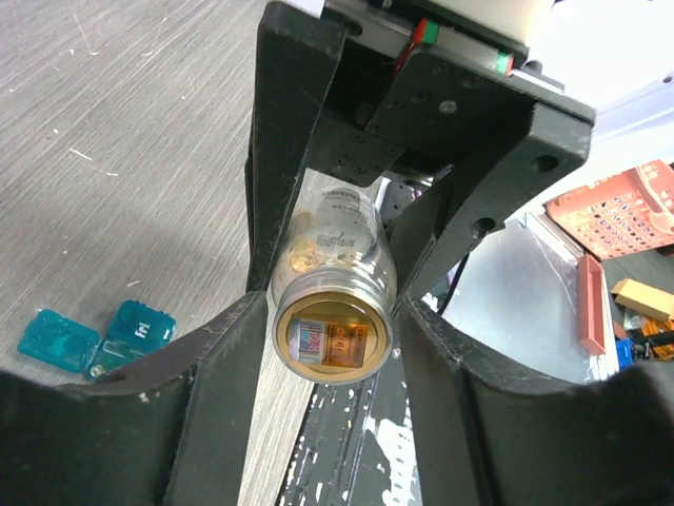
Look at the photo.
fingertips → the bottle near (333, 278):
1.9 centimetres
